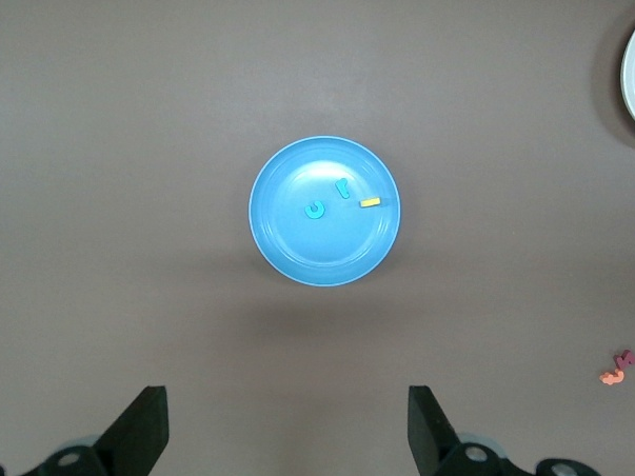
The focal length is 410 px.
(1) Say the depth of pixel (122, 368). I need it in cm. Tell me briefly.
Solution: It's about 59.6 centimetres away.
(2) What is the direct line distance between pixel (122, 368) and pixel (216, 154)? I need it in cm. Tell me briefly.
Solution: It comes to 34.4 centimetres.
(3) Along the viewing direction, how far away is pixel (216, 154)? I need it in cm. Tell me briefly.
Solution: It's about 54.7 centimetres away.
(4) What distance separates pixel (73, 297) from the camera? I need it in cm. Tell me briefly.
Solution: 57.9 centimetres.
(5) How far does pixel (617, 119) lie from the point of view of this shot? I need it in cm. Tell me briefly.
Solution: Somewhere near 54.0 centimetres.
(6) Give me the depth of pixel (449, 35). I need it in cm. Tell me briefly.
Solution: Depth: 52.3 centimetres.
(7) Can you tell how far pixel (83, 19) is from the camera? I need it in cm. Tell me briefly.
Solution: Close to 51.9 centimetres.
